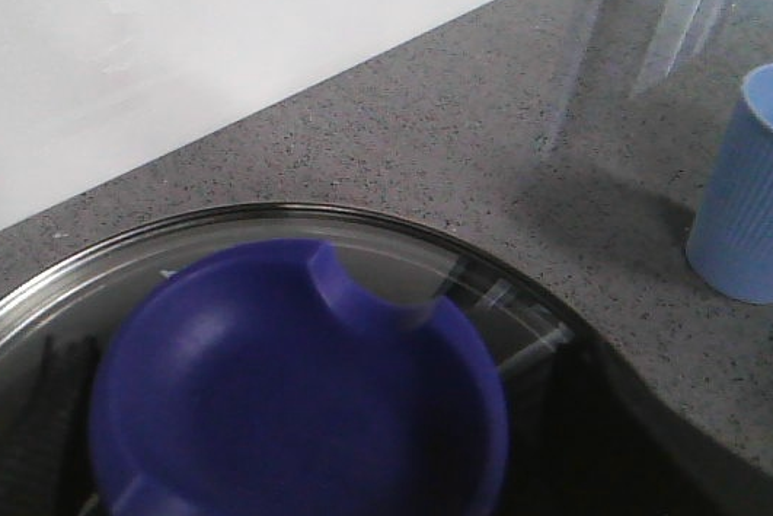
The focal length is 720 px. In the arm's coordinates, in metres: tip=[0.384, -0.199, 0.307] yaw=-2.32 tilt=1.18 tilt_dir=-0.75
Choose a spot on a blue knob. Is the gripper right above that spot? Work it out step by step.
Blue knob: at (302, 404)
Spot straight below the gripper: (328, 390)
Error right in the image ≈ -0.004 m
Error up in the image ≈ -0.002 m
Image right, in the arm's axes = (cos(yaw), sin(yaw)) = (cos(-2.32), sin(-2.32)) = (-0.681, -0.732)
Image up, in the arm's axes = (-sin(yaw), cos(yaw)) = (0.732, -0.681)
Move = error right × image right + error up × image up = -0.004 × (-0.681, -0.732) + (-0.002) × (0.732, -0.681) = (0.001, 0.004) m
Target = tip + move = (0.384, -0.199) + (0.001, 0.004) = (0.385, -0.195) m
Distance to move = √(0.001² + 0.004²) = 0.004 m
Lined up (within 0.02 m)? 0.004 < 0.02, so yes
